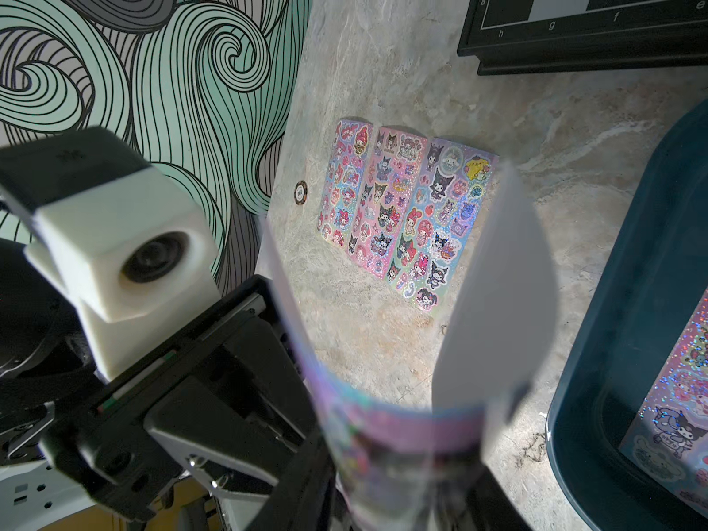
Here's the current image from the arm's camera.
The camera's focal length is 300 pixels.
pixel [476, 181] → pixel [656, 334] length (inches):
6.9
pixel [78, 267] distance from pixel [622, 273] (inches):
10.1
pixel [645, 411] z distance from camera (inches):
7.5
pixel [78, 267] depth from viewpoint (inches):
3.4
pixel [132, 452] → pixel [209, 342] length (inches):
1.8
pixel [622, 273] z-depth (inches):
6.8
